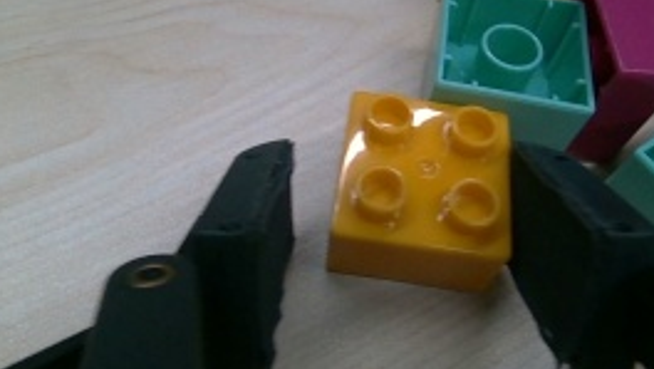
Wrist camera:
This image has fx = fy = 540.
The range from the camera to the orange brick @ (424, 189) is 8.8 centimeters.
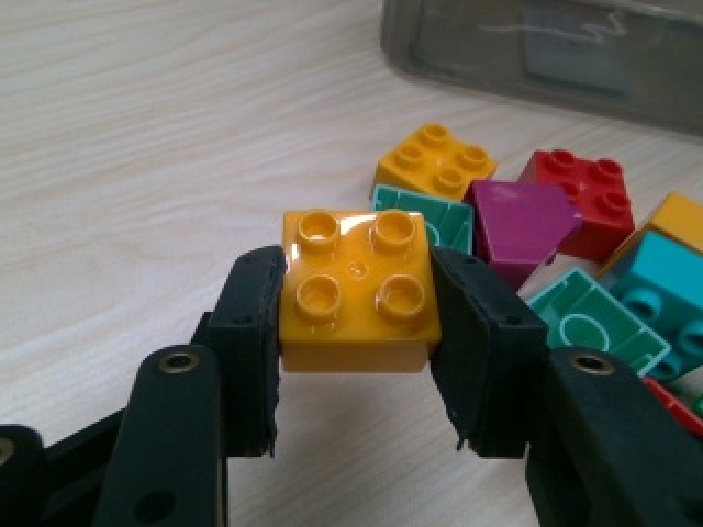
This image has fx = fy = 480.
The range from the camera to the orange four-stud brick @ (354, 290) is 9.5 centimeters.
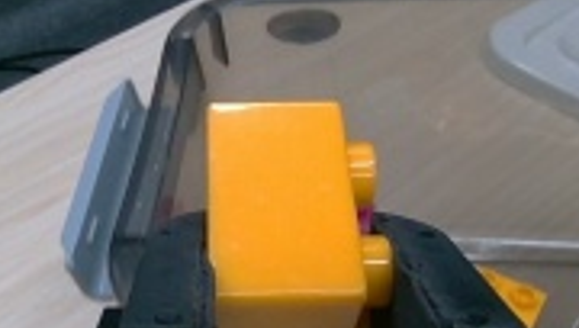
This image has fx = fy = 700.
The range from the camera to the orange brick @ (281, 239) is 9.5 centimeters.
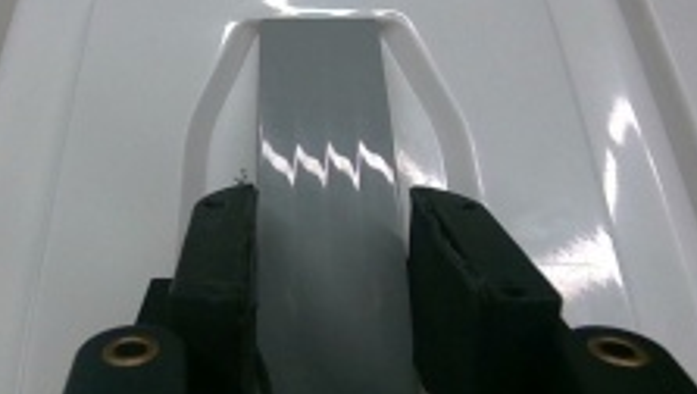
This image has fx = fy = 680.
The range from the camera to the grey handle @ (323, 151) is 13.9 centimeters.
